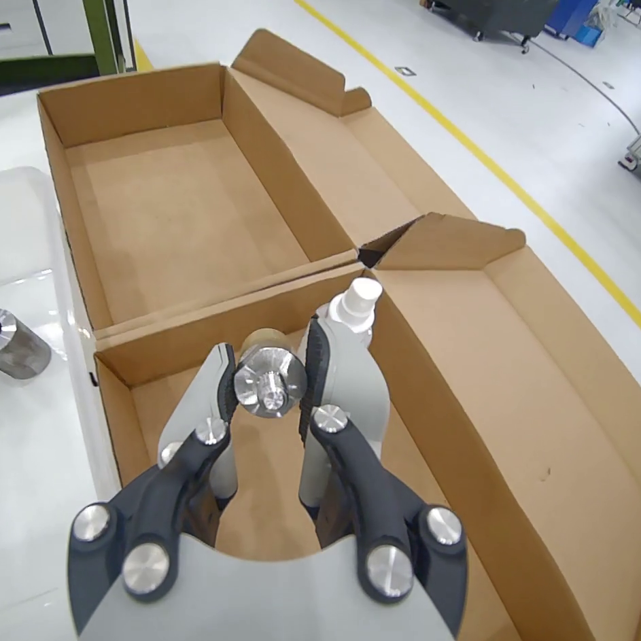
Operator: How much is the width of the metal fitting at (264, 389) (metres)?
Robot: 0.025 metres.
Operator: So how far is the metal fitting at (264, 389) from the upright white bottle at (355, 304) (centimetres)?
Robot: 7.7 centimetres.
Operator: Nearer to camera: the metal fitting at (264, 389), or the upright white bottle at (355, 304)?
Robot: The metal fitting.
